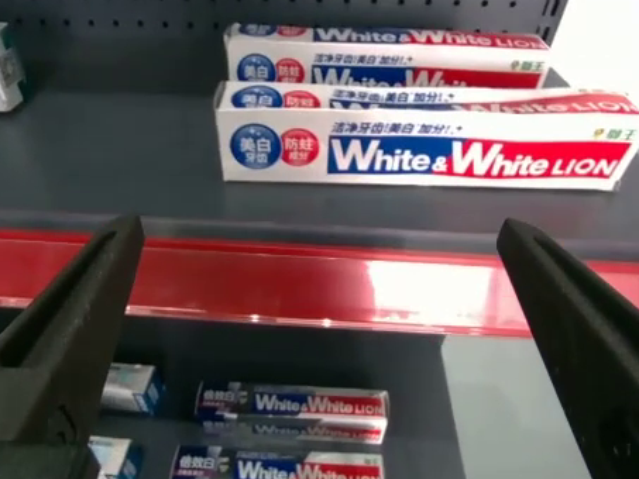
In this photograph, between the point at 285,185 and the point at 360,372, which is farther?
the point at 360,372

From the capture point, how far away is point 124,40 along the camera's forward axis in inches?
17.12

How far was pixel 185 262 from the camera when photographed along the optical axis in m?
0.219

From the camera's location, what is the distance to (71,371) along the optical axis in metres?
0.078

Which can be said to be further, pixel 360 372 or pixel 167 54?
pixel 360 372

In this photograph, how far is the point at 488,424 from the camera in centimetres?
111.5

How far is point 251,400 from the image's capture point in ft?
1.783

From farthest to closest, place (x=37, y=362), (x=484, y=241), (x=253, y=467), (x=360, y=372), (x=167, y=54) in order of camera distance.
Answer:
(x=360, y=372) → (x=253, y=467) → (x=167, y=54) → (x=484, y=241) → (x=37, y=362)

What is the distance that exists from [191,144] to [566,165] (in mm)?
213

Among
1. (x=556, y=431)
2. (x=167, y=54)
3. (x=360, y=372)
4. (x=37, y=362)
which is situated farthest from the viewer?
(x=556, y=431)

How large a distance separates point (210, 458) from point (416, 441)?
24.8 centimetres

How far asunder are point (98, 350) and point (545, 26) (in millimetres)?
469

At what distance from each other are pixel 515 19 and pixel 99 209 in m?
0.390

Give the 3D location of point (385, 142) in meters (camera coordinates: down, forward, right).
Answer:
(-0.049, 0.238, 0.033)

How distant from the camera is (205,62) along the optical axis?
1.287 ft

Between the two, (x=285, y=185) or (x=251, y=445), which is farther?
(x=251, y=445)

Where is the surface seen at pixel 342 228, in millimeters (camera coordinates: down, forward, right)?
(-5, 222, 10)

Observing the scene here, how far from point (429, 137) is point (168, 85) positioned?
22.3cm

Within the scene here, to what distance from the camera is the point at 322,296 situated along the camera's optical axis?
22.1cm

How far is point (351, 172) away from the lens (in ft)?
0.818

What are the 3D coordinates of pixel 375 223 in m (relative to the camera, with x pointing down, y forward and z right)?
(-0.008, 0.226, 0.027)

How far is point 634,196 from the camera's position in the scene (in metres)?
0.252

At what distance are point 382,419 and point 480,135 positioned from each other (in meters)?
0.396
